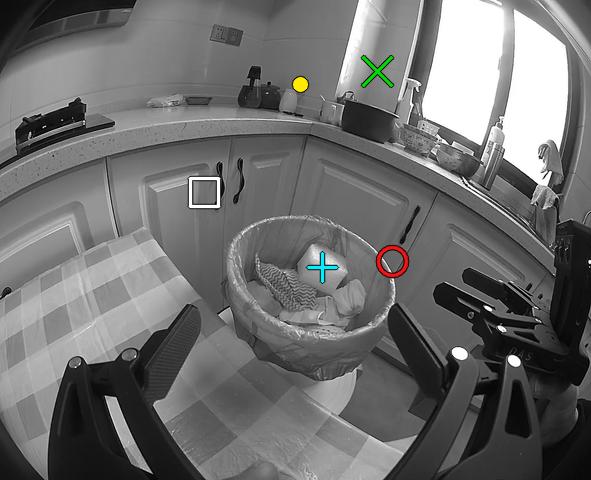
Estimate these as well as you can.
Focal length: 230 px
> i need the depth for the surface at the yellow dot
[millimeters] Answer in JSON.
{"answer_mm": 838}
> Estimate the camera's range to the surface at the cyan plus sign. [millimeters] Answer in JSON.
{"answer_mm": 353}
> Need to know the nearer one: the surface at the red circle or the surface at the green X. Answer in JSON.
{"answer": "surface at the red circle"}
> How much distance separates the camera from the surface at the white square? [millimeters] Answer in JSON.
{"answer_mm": 512}
